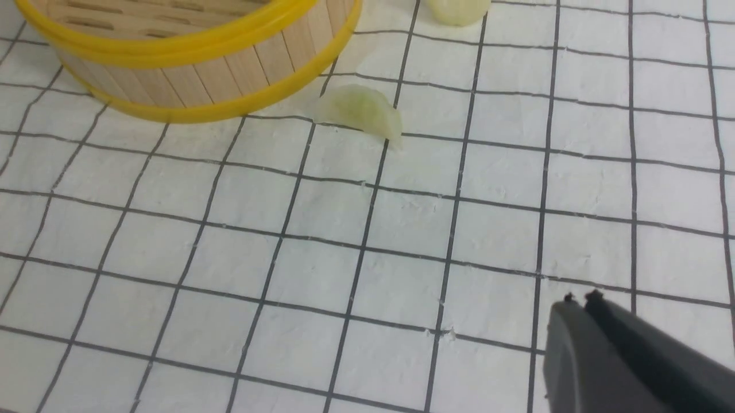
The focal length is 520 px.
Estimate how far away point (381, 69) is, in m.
0.365
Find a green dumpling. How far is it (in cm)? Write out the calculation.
Position in the image: (362, 111)
Edges: (319, 97), (402, 124)
Apparent span = √((402 - 319)² + (124 - 97)²) = 87 px
Actual span ≈ 6.1 cm
Distance = focal length × actual span / apparent span = 520 × 6.1 / 87 = 36.5 cm
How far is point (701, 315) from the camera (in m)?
0.273
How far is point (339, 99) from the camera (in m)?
0.337
